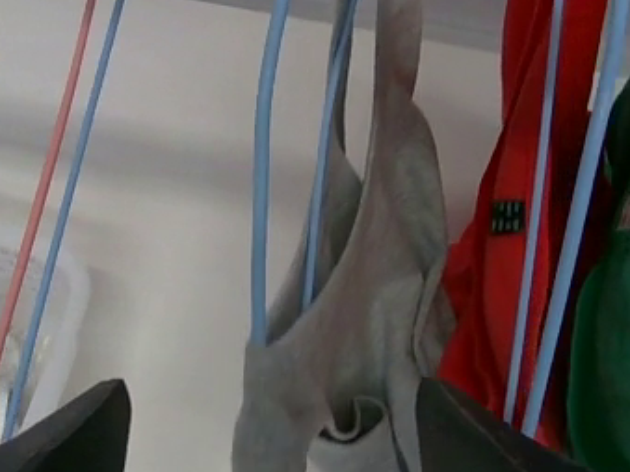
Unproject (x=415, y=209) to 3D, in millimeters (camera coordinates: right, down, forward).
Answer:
(54, -14, 402)

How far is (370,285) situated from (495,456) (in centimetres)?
29.4

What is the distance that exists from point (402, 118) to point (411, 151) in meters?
0.022

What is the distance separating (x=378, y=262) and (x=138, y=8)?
1.376ft

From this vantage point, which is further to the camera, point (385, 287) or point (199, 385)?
point (199, 385)

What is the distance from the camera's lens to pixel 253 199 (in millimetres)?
611

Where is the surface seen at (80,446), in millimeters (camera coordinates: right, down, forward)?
(-37, 34, 111)

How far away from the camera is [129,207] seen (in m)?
0.604

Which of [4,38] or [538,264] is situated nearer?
[538,264]

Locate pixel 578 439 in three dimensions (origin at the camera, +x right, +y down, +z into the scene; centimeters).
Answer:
(11.6, 9.0, 31.6)

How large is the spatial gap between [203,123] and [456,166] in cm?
21.9

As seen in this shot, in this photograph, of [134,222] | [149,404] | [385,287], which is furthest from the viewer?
[134,222]

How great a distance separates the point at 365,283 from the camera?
0.381 m

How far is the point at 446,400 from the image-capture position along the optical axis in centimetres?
13.0

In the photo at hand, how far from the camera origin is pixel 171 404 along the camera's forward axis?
21.27 inches

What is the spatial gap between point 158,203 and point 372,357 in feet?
0.896

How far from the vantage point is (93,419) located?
0.119m

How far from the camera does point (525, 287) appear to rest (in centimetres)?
31.0

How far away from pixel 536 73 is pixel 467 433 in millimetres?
253

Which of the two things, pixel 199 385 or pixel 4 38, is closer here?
pixel 199 385

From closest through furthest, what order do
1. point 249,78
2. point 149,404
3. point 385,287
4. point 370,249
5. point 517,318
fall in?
point 517,318 → point 370,249 → point 385,287 → point 149,404 → point 249,78

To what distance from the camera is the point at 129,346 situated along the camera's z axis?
557 millimetres

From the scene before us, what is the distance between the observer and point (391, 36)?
1.127 ft
